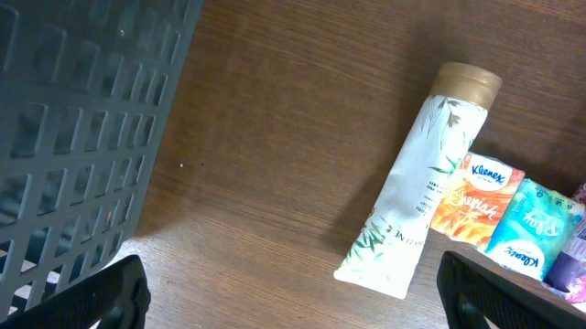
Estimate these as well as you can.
If this photo were cropped to just its left half, would most of the smooth brown-capped tube seen at x=464, y=82 survive the crop?
(A) yes (B) no
Answer:
B
If the robot shifts sideways to the camera's left, does it go toward or away from the grey basket seen at x=94, y=53?
(A) away from (B) toward
Answer:
B
For someone facing the lens head-on, which arm, left or right, would have to reach across their body to touch the smooth brown-capped tube seen at x=464, y=82?
(A) right (B) left
Answer:
A
